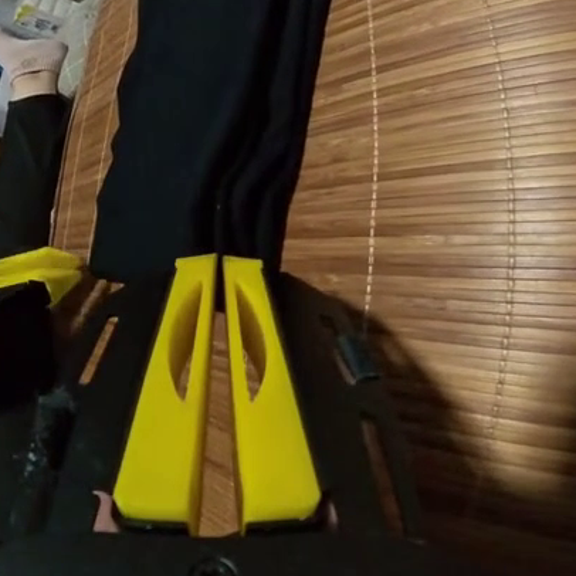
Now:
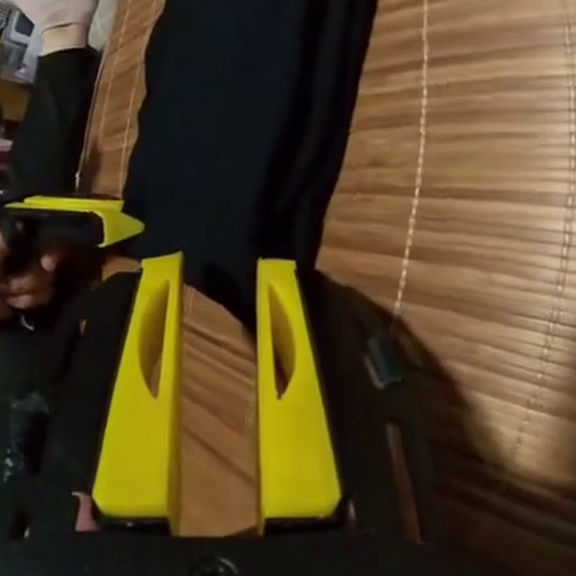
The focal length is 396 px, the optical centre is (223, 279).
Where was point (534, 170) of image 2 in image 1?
[474, 144]
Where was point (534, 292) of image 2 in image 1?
[487, 246]
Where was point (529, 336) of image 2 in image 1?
[488, 284]
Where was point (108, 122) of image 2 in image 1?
[83, 158]
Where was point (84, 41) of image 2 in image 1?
[54, 88]
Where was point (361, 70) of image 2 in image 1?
[314, 85]
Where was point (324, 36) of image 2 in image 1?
[283, 57]
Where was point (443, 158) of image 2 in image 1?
[395, 146]
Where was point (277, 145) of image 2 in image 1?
[247, 152]
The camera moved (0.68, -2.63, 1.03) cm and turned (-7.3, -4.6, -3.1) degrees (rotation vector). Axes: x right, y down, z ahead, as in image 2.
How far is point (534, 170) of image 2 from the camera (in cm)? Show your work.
Same point in image 1: (474, 144)
Lens distortion: too large to triangulate
Depth by eye ≈ 10.4 cm
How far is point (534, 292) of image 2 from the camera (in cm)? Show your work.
Same point in image 1: (487, 246)
Lens distortion: too large to triangulate
Depth by eye ≈ 10.4 cm
